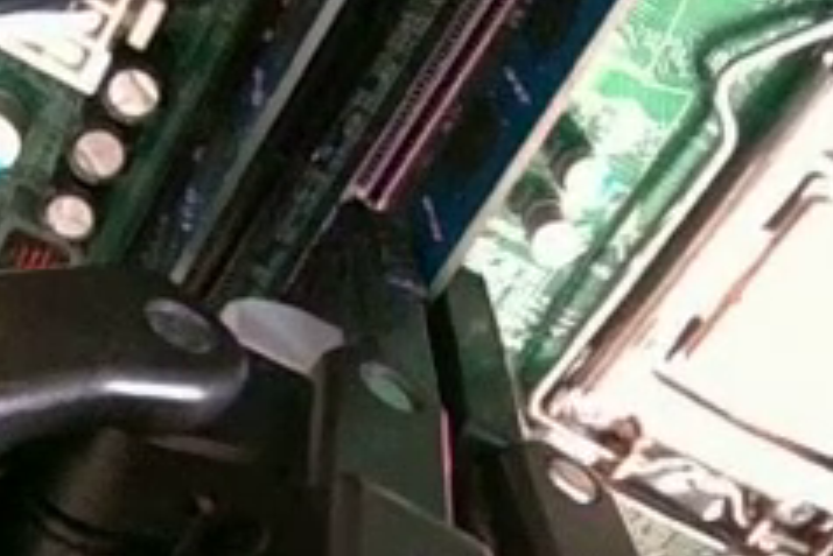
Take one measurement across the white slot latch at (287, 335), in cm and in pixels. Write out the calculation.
True size ~ 1.1 cm
Edges: (226, 307), (328, 354)
Size in pixels = sqrt((328 - 226)**2 + (354 - 307)**2) = 112 px
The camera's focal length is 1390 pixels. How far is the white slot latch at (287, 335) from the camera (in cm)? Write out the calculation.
Distance = focal length * true size / size in pixels = 1390 * 1.1 / 112 = 13.7 cm
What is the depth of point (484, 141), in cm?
15.5
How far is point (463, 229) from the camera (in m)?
0.153
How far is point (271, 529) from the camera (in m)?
0.111
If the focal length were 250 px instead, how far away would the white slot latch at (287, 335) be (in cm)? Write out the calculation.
Distance = focal length * true size / size in pixels = 250 * 1.1 / 112 = 2.5 cm
